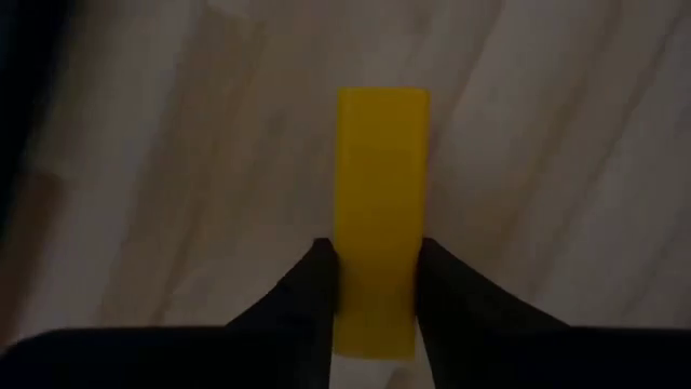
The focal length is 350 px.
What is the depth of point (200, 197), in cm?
12.2
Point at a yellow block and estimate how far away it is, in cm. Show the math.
Pixel: (382, 112)
Endpoints: (373, 358), (384, 89)
Size in pixels = √((384 − 373)² + (358 − 89)²) = 269 px
True size ≈ 7.1 cm
Distance from the camera = focal length × true size ÷ size in pixels = 350 × 7.1 ÷ 269 = 9.2 cm
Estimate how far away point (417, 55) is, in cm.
11.4
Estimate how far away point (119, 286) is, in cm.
12.8
